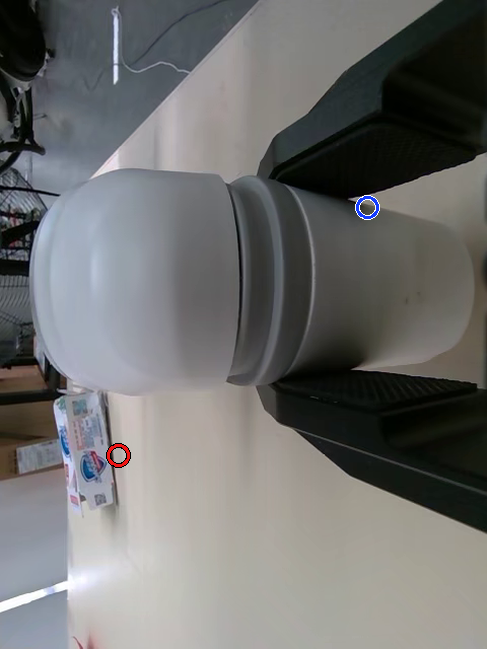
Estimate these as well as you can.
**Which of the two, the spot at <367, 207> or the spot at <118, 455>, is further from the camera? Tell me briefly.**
The more distant is the spot at <118, 455>.

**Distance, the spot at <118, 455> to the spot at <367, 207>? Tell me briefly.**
Best guess: 34.6 centimetres.

